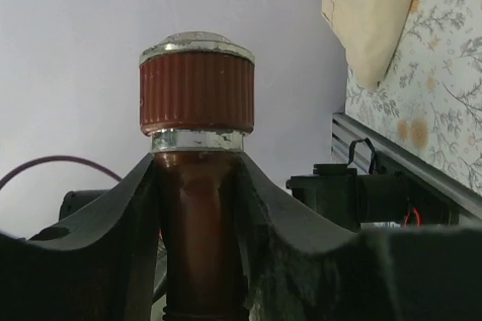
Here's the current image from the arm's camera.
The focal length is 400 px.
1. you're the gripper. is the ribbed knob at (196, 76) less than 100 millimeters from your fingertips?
Yes.
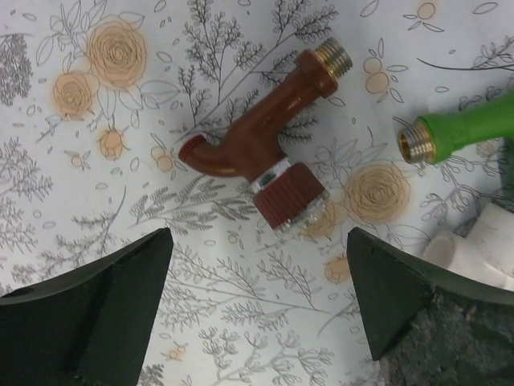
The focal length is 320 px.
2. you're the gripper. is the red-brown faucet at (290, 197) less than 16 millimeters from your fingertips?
No.
